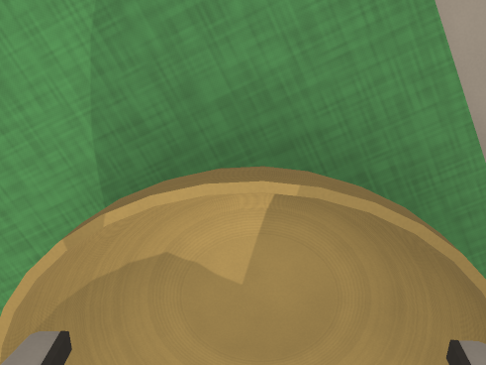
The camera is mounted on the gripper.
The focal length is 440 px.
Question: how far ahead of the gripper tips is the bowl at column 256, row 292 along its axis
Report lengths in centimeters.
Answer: Looks like 6.4 cm.

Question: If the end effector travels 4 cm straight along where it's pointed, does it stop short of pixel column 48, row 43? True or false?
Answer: True

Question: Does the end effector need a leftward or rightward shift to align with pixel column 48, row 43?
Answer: Left!

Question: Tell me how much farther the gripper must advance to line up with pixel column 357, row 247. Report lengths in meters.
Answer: Approximately 0.060 m.

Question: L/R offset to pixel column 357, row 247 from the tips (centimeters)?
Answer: My estimate is 3.6 cm right.

